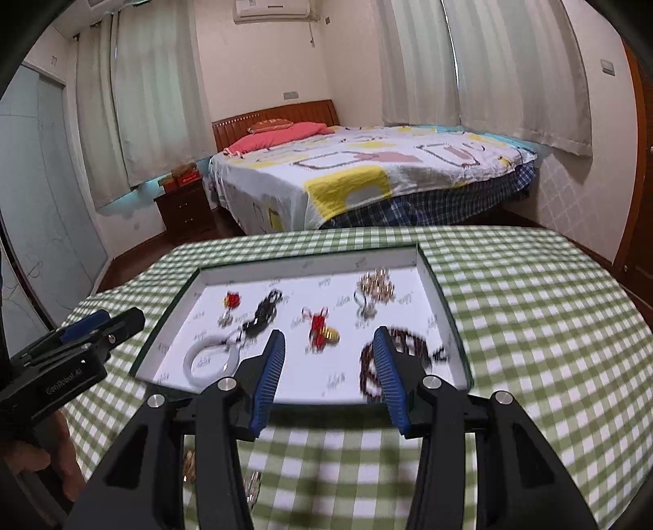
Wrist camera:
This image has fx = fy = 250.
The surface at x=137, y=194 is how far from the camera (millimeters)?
1791
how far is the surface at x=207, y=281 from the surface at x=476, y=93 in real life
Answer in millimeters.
1747
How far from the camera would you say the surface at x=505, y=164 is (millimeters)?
867
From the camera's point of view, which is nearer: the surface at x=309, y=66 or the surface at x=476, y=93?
surface at x=476, y=93
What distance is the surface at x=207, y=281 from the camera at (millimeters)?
367
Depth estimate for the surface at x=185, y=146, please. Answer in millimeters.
1816
